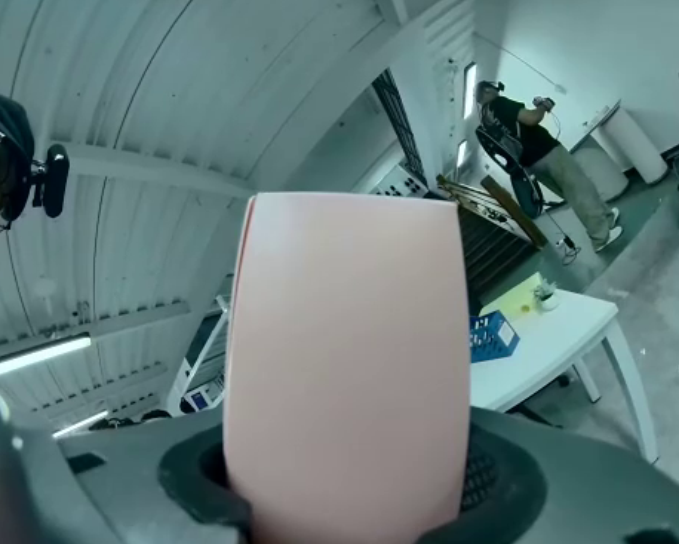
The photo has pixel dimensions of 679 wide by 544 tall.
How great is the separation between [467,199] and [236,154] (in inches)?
168.69

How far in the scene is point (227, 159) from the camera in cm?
171.0

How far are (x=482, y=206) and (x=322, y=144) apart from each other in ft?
16.431

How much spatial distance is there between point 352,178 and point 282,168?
22.014 ft

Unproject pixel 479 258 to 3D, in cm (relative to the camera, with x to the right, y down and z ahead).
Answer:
(244.4, -25.2, 349.6)

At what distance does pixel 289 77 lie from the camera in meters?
1.445

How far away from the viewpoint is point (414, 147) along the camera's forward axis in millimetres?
4769

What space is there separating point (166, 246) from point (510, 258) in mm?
4426

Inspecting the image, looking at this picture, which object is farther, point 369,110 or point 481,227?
point 369,110

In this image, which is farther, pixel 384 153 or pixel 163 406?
pixel 384 153

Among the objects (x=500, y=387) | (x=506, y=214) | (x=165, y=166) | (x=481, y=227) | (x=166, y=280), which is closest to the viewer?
(x=500, y=387)

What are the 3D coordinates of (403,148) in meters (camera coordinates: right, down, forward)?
(1.775, -3.487, 5.725)

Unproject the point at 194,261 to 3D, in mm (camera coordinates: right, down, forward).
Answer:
(-1686, -132, 2383)

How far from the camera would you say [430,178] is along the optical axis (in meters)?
5.435

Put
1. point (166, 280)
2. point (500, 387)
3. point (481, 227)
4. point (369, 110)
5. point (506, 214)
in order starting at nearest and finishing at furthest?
point (500, 387), point (166, 280), point (506, 214), point (481, 227), point (369, 110)

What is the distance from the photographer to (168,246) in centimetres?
194.5

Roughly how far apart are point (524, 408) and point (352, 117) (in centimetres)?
776.6

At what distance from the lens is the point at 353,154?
24.157ft

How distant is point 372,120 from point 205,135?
7201mm

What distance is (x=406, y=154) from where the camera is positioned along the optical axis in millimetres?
5900

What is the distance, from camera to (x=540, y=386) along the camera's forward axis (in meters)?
0.386

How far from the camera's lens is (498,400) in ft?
1.398

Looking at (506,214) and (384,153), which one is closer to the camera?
(506,214)
